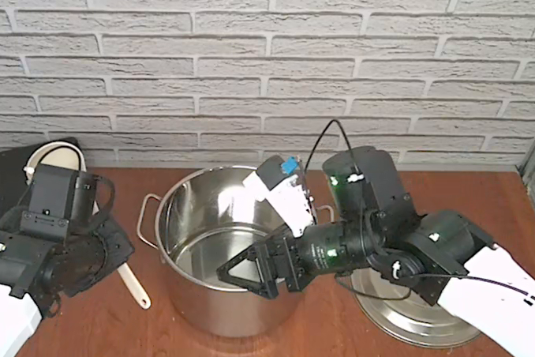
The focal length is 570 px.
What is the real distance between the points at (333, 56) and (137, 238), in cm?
50.2
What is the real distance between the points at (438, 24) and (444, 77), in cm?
12.1
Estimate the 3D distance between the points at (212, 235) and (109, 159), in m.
0.322
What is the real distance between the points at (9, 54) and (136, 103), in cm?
24.8
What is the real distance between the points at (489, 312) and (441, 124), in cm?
78.5
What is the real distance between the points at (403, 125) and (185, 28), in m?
0.501
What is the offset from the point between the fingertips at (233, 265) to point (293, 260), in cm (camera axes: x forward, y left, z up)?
-8.3, -6.5, 1.2
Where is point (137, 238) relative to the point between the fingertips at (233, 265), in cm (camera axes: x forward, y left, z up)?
19.5, 14.9, 2.9
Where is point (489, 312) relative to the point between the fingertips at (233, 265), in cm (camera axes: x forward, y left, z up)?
-21.2, -21.9, -2.4
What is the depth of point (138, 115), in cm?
117.5
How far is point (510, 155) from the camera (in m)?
1.246
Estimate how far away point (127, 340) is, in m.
0.969
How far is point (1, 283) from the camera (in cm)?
49.7
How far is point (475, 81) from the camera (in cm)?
111.0
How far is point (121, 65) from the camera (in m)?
1.082
